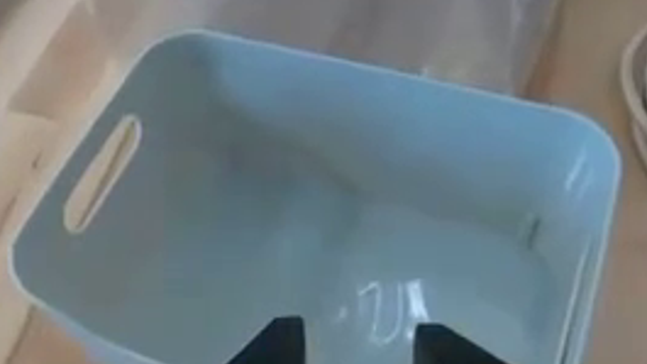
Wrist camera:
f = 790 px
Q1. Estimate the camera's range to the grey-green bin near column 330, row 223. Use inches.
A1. About 14.4 in.

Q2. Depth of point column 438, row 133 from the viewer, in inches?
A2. I'd estimate 12.8 in.

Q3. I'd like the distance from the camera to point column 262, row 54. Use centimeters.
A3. It's about 33.1 cm away.

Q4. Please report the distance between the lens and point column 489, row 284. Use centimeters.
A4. About 34.3 cm from the camera.

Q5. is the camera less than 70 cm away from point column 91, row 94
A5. yep

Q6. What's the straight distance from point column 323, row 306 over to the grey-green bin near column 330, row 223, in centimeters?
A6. About 4.3 cm.

